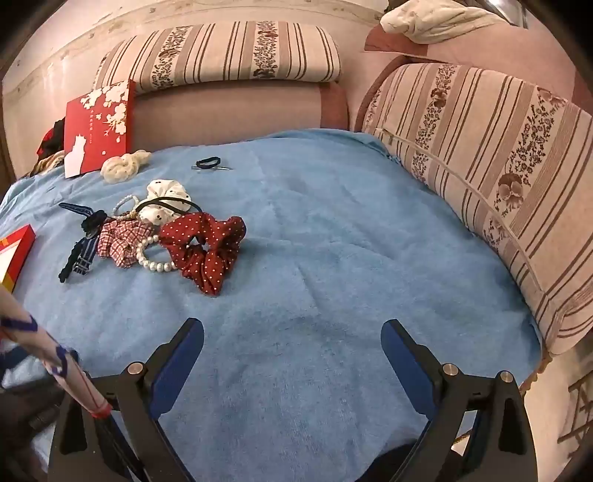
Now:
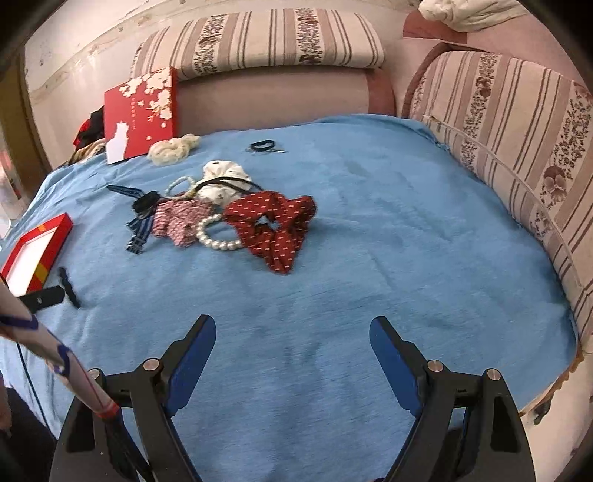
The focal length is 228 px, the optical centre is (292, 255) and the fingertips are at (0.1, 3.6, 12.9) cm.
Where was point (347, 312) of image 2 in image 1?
[274, 334]
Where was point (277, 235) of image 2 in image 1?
[206, 257]
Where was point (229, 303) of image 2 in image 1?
[162, 325]
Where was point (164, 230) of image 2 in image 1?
[106, 250]
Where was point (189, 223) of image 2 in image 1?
[129, 244]
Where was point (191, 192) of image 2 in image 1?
[134, 213]
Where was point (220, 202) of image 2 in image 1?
[159, 223]
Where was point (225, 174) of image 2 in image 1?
[166, 194]
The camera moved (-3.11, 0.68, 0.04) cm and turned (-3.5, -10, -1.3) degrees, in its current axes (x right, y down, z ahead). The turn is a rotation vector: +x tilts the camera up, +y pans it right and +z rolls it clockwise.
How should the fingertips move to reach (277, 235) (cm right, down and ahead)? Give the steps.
Same point in image 1: (206, 257)
Lens distortion: too large to triangulate
Depth ≈ 22.4 cm
Right of the camera = (x − centre x) × depth / focal length = (277 − 292) × 22.4 / 228 = -1.5 cm
Down from the camera = (y − centre y) × depth / focal length = (235 − 255) × 22.4 / 228 = -2.0 cm
From the fingertips = (right, down, depth) − fingertips = (-1.5, -2.0, 22.4) − (0.1, 3.6, 12.9) = (-1.6, -5.6, 9.5) cm
If I closed now, would that point be between the fingertips? no
